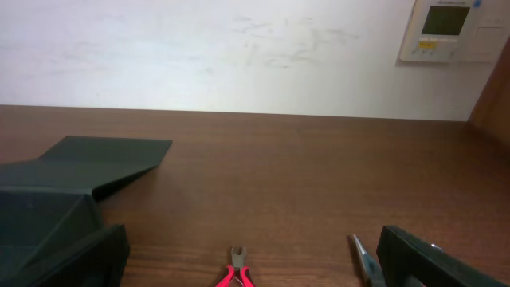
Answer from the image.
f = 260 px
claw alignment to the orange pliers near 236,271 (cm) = 1.7 to the left and 15.3 down
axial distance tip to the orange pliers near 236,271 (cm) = 10.9
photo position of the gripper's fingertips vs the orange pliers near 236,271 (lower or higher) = higher
